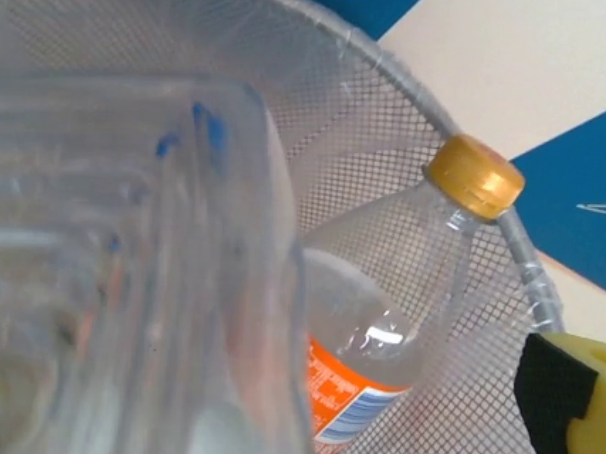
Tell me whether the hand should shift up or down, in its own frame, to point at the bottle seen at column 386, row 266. Go down.
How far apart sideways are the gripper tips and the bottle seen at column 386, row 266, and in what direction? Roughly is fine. 6 centimeters to the right, more or less.
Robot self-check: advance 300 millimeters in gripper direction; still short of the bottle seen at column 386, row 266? no
